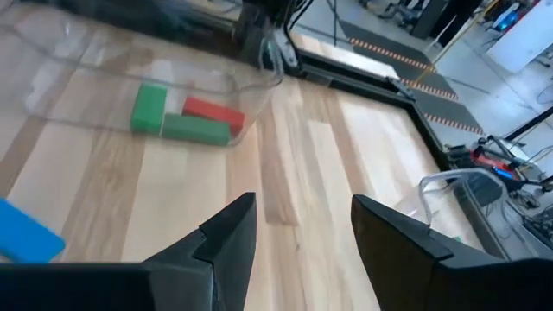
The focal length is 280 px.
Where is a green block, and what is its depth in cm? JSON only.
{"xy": [149, 107], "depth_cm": 31.3}
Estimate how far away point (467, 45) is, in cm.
494.0
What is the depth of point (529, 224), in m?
2.35
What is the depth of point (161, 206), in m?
0.27
